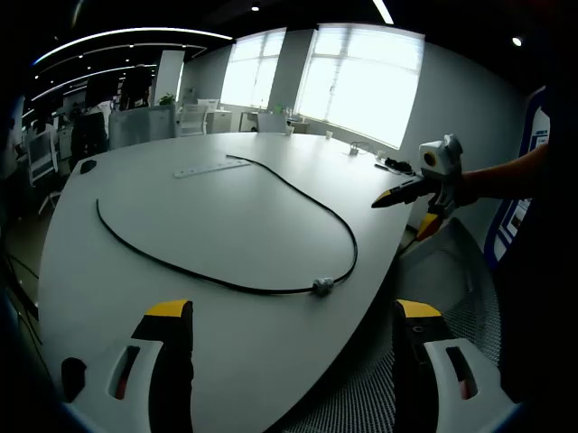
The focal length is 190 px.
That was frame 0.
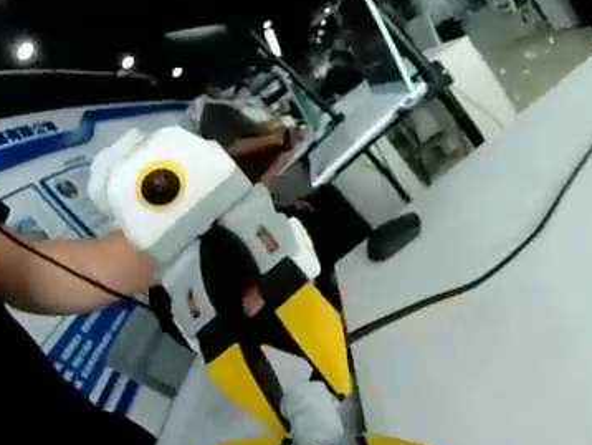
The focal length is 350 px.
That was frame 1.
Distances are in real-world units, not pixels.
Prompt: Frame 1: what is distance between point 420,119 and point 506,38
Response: Approximately 251.3 cm.

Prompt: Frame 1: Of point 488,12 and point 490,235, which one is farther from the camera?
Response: Point 488,12.

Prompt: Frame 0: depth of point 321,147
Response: Approximately 133.8 cm.

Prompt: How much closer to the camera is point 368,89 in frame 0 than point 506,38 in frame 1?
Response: 138.0 cm.

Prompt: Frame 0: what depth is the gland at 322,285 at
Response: Approximately 27.0 cm.

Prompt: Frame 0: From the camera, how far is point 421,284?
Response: Approximately 27.8 cm.

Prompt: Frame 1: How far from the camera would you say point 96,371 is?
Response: Approximately 135.9 cm.

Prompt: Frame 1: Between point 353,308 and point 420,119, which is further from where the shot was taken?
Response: Point 420,119.

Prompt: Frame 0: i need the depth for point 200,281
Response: Approximately 24.3 cm.

